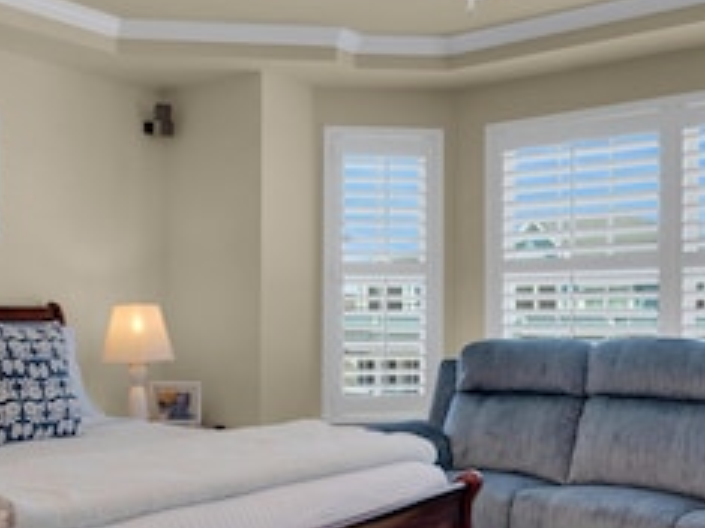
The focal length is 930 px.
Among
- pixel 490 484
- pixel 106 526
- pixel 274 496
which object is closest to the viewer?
pixel 106 526

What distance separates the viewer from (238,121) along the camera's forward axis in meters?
4.93

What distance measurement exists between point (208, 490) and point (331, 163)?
10.1 ft

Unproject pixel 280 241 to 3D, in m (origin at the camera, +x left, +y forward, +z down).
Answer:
(0.38, 4.88, -0.11)

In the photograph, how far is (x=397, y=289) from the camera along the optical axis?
17.0ft

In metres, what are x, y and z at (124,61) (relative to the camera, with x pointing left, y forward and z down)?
(1.13, 4.59, -0.99)

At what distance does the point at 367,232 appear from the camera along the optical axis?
16.9ft

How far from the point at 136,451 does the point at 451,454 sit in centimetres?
198

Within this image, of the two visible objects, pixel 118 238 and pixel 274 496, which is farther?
pixel 118 238

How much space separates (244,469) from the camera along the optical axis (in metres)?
2.43

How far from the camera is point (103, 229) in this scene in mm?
4874

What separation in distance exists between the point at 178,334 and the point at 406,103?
5.92 ft

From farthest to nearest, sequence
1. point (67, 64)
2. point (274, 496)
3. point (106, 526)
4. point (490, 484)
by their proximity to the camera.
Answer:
1. point (67, 64)
2. point (490, 484)
3. point (274, 496)
4. point (106, 526)

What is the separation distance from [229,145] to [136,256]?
2.60 ft

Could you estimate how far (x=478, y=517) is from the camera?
3752mm

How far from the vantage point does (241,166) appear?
4895 millimetres

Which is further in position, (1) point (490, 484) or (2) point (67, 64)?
(2) point (67, 64)

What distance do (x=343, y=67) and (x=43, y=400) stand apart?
235cm

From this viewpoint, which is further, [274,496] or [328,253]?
[328,253]

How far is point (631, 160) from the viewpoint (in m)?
4.71

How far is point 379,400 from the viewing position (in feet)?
16.8

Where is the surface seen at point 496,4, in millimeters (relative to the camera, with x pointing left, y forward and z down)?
(-656, 4357, -1184)

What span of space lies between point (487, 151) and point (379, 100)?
0.66 meters
